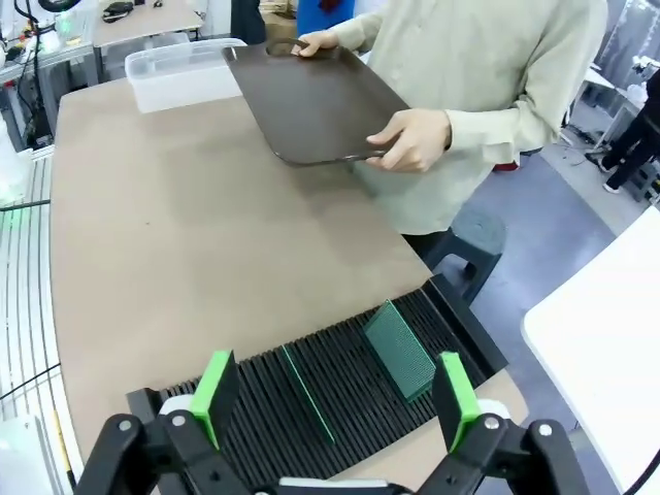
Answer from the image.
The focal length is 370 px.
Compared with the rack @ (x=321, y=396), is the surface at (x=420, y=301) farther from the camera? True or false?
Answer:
true
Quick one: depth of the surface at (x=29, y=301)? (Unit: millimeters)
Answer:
Maybe 568 mm.
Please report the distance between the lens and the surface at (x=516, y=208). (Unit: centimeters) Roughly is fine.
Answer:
Looks like 230 cm.
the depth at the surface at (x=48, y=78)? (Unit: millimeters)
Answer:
The surface at (x=48, y=78) sits about 1316 mm away.
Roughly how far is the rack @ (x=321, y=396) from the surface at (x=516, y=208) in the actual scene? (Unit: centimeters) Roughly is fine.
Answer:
It comes to 232 cm.
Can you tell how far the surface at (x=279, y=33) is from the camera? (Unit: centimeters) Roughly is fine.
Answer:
Somewhere near 267 cm.
